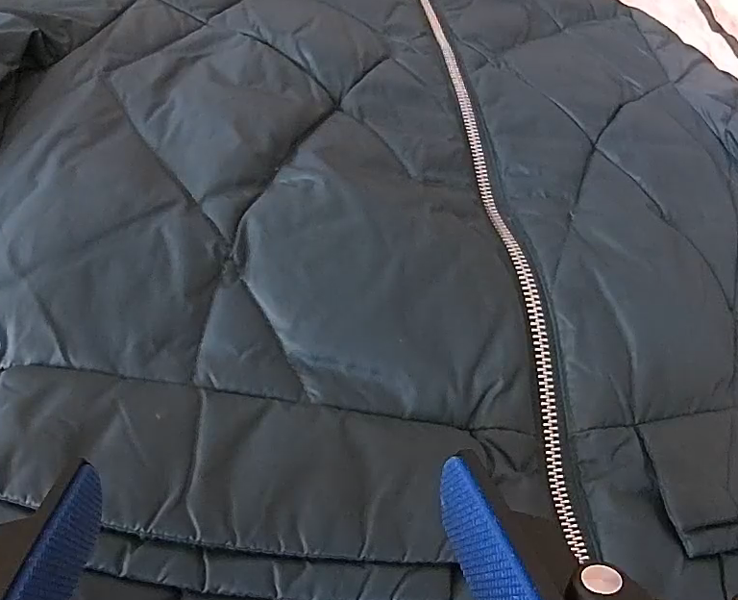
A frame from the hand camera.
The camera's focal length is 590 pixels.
In camera coordinates, point (x=724, y=324) has a depth of 0.234 m.
The camera sees point (x=552, y=332) at a depth of 0.214 m.
The distance separating point (x=523, y=530) and point (x=440, y=14) is roughly 0.335 m.
The front-to-back separation from point (x=135, y=274) back to point (x=292, y=65) is 0.092 m.
The actual distance between point (x=552, y=332) and point (x=135, y=274) is close to 0.148 m.
Point (x=440, y=14) lies at roughly 0.342 m from the camera.
